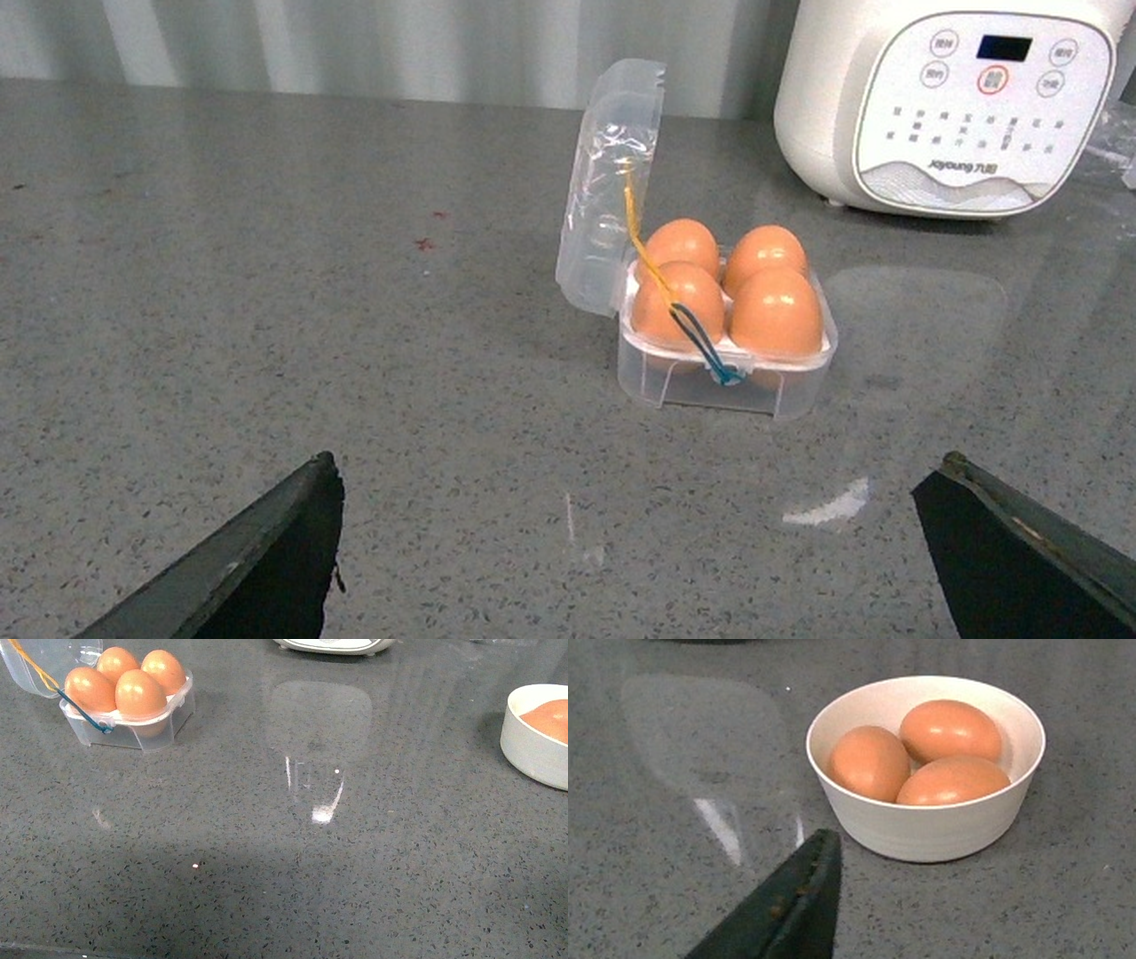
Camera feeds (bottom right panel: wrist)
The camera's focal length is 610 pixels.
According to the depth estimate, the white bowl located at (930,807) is twenty-six centimetres from the camera.
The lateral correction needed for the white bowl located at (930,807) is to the left.
